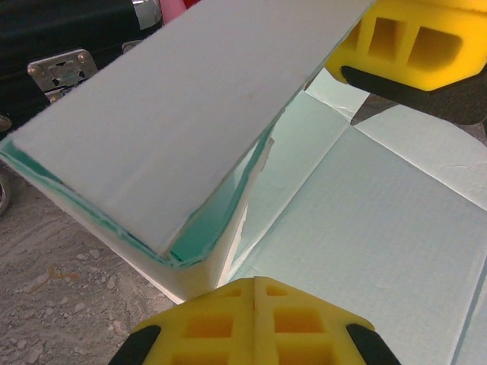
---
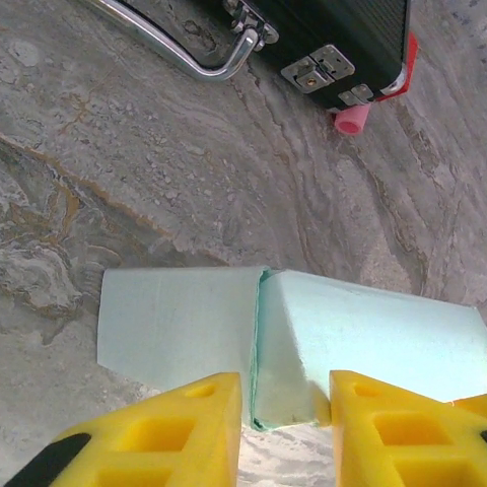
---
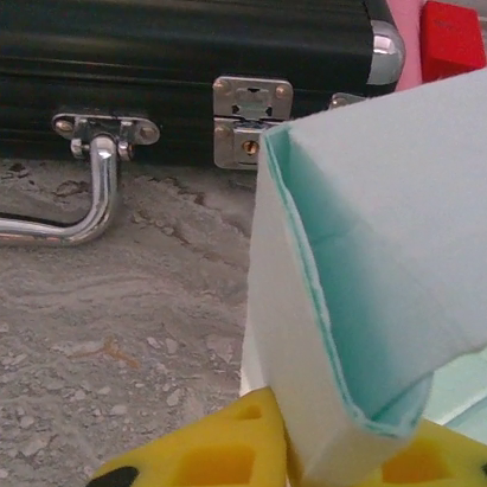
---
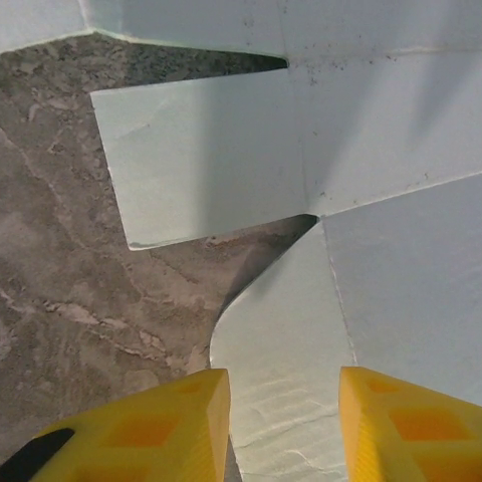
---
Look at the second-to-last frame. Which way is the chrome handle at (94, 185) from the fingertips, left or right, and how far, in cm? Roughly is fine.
left by 7cm

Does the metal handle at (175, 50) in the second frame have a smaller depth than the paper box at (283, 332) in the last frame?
no

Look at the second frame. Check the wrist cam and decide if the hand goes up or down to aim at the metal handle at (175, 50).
up

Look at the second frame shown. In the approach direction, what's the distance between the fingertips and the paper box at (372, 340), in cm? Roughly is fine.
~3cm

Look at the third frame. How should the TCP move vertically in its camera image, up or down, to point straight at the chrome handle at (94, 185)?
up

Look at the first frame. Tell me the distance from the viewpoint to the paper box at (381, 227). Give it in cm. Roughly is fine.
~16cm

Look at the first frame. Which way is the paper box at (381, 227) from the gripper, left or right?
right

